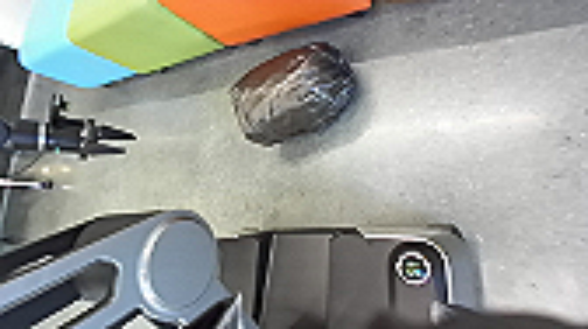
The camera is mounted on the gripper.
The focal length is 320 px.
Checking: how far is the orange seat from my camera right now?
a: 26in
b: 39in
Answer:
b
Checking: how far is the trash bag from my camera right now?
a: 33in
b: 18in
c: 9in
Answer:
a
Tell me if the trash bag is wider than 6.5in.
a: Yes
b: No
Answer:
a
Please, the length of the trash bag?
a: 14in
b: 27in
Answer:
a
